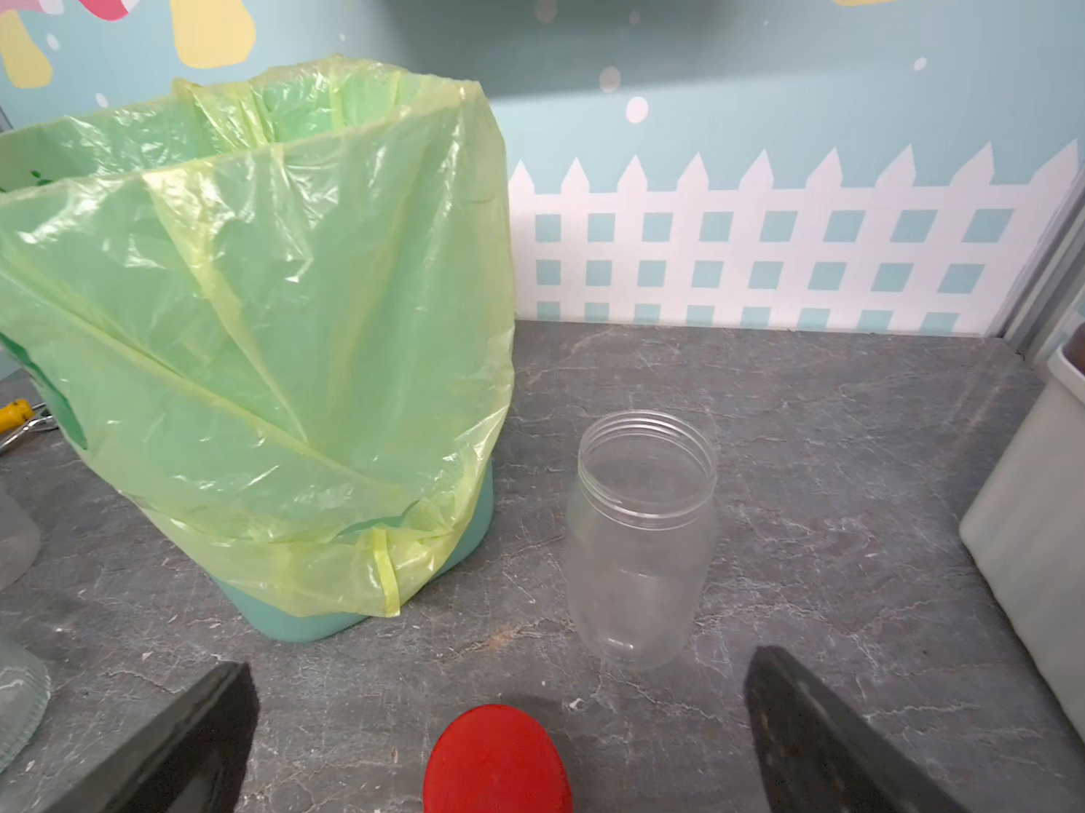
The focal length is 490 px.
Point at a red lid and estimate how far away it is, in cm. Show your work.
Location: (494, 787)
Opposite edges: (423, 788), (570, 788)
Size in the image = 570 - 423 = 147 px
True size: about 6.7 cm
Depth = focal length * true size / size in the image = 490 * 6.7 / 147 = 22.3 cm
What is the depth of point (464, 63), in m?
0.50
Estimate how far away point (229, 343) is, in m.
0.18
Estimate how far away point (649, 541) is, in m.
0.21
